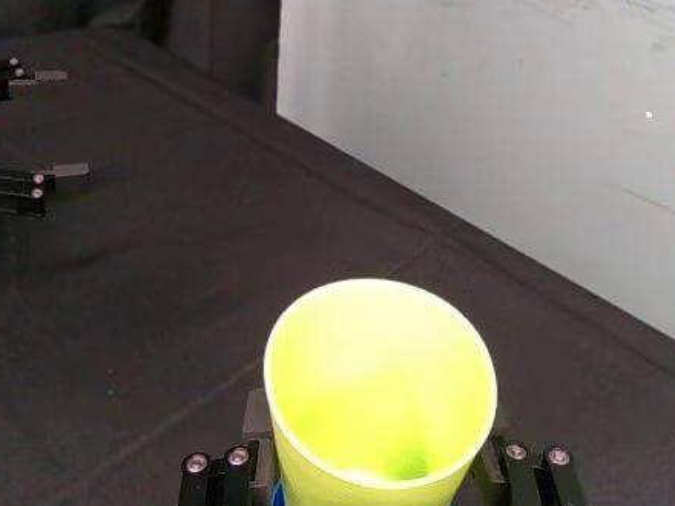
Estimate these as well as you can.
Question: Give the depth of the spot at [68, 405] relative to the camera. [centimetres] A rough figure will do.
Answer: 34 cm.

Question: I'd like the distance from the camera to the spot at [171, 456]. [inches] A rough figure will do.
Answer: The depth is 13 in.

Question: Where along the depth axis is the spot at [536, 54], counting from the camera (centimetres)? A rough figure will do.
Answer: About 68 cm from the camera.

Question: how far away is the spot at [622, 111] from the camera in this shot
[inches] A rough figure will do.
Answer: 25 in or so.

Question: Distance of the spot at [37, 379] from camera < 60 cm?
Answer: yes

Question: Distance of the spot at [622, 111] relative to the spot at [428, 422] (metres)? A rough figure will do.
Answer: I'd say 0.57 m.

